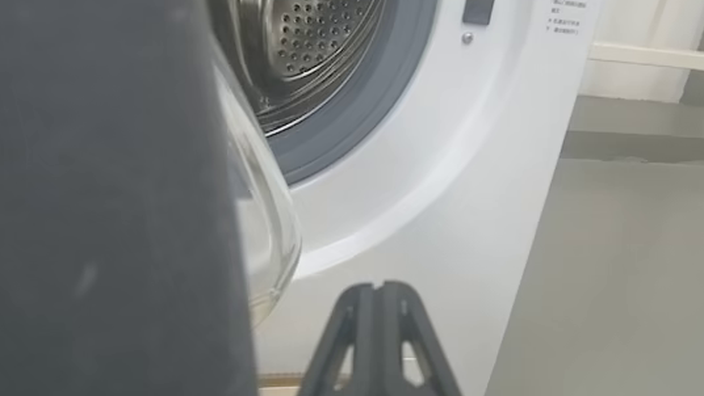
Measured from the camera, the spot at (296,155) is 50.1 centimeters away.
The spot at (662,224) lies at roughly 116.9 centimeters from the camera.
From the viewpoint of this photo, the spot at (376,144) is 50.9 centimeters away.
The depth at the spot at (690,24) is 139.0 centimeters.
From the viewpoint of this photo, the spot at (507,171) is 52.5 centimeters away.
The camera sees the spot at (625,43) at a depth of 141.4 centimeters.
Straight-line distance, the spot at (625,43) to the spot at (296,155): 116.6 centimeters.
Relative to the camera, the spot at (598,294) sits at a depth of 96.3 centimeters.
